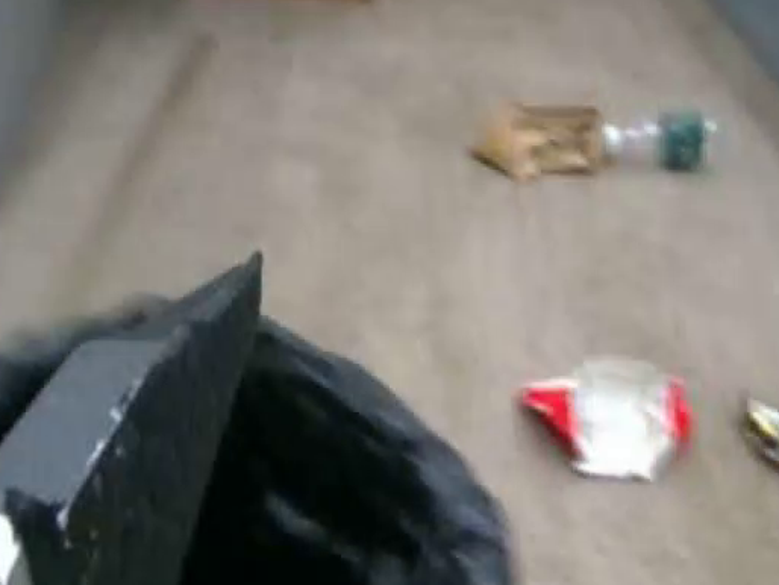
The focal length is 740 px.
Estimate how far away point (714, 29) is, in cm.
165.9
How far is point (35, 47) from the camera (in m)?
1.066
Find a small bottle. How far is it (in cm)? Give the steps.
Pixel: (676, 138)
Opposite edges: (605, 140), (710, 140)
Apparent span = 710 − 605 = 105 px
Physical span ≈ 15.5 cm
Depth = focal length × physical span ÷ apparent span = 740 × 15.5 ÷ 105 = 109.2 cm
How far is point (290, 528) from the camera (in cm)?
31.2
